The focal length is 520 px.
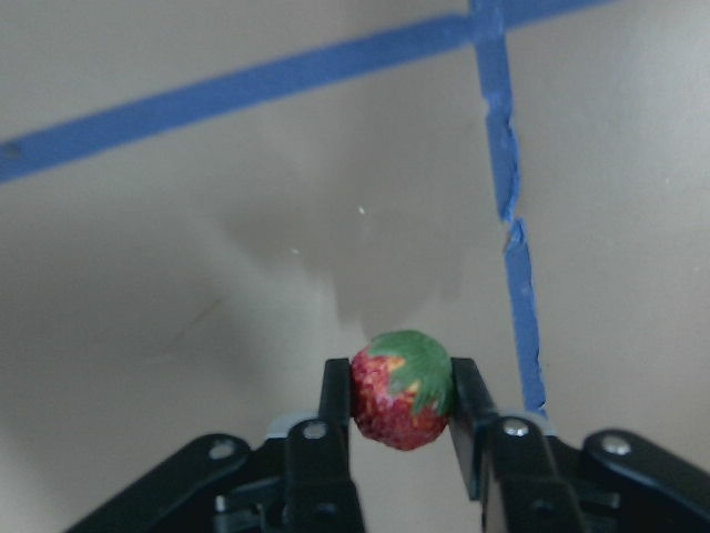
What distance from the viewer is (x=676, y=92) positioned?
17.4 cm

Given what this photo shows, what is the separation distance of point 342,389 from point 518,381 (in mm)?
101

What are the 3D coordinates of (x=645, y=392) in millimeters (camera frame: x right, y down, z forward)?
(124, 56, 227)

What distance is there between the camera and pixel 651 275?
7.99 inches

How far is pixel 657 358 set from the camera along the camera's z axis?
0.221 metres

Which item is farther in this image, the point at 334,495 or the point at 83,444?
the point at 83,444

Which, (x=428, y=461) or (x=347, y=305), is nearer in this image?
(x=347, y=305)

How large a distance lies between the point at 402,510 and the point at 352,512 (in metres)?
0.161

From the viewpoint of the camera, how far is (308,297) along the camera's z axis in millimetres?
175

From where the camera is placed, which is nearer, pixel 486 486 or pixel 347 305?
pixel 486 486

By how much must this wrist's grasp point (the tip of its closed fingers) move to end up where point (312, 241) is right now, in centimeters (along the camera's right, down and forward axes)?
(-2.8, -4.6, 0.9)

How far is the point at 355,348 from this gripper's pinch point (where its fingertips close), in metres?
0.032

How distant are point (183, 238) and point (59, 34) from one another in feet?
0.202

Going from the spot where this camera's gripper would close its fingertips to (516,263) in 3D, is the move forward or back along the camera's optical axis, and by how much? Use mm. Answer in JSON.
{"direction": "forward", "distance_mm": 28}

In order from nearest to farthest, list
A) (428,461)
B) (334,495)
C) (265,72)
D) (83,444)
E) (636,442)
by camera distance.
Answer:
(334,495) → (636,442) → (265,72) → (83,444) → (428,461)

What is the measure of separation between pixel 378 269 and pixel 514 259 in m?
0.050

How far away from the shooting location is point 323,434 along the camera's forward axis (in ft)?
0.366

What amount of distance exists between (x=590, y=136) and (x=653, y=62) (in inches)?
1.17

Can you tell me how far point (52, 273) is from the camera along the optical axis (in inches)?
6.10

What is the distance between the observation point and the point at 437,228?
0.175m

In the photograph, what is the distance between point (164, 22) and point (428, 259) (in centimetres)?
10.6

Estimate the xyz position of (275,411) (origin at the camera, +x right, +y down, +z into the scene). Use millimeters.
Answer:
(-32, 54, 190)

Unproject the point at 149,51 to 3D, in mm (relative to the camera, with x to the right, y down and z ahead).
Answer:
(-57, -57, 137)

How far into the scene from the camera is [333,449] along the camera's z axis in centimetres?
10.6

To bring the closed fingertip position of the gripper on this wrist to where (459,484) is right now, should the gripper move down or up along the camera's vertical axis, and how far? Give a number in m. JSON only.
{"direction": "down", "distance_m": 0.057}

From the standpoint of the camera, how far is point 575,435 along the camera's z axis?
8.99 inches

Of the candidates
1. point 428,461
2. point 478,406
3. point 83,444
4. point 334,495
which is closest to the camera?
point 334,495
